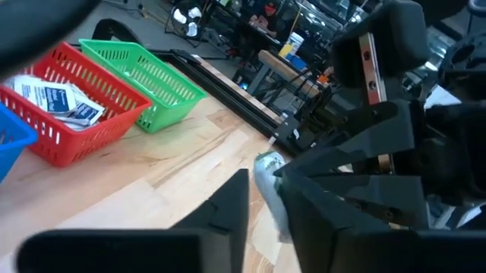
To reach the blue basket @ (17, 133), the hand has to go left.
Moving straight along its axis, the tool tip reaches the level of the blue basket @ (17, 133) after 6.6 centimeters.
